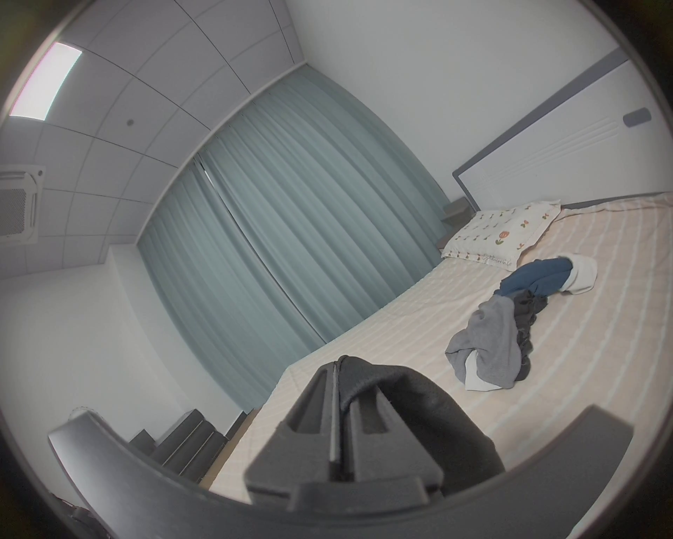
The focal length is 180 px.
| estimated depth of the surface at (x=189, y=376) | 1641 mm |
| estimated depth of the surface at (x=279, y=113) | 1468 mm |
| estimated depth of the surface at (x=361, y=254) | 1526 mm |
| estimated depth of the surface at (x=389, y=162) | 1439 mm |
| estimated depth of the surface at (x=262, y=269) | 1628 mm |
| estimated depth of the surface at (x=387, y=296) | 1536 mm |
